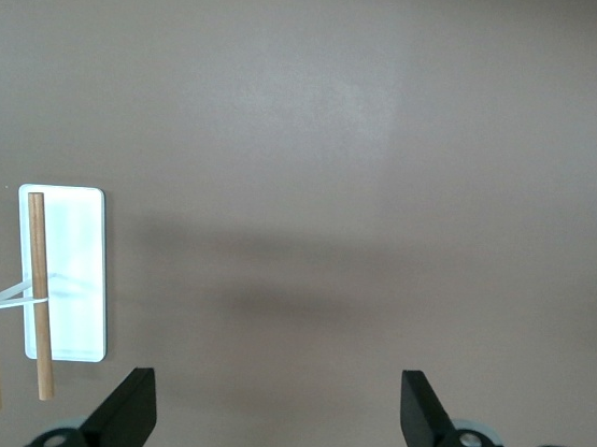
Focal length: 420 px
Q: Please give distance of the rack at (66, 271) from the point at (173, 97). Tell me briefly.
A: Somewhere around 0.272 meters.
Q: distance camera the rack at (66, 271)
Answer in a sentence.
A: It's 0.558 meters away.
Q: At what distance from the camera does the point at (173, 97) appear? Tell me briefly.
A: Estimated at 0.525 meters.
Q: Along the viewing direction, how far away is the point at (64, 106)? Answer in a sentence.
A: That's 0.528 meters.
